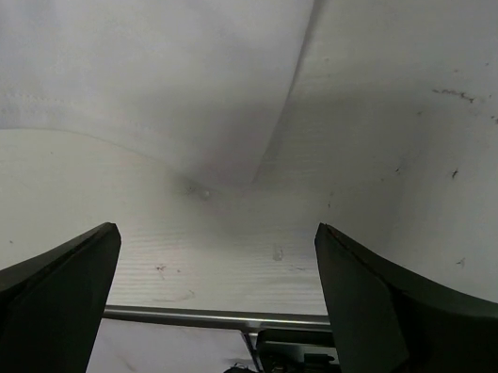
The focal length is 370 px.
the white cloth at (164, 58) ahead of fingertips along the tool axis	5.4 centimeters
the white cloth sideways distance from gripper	2.2 centimeters left
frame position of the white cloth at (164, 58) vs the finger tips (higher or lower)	higher
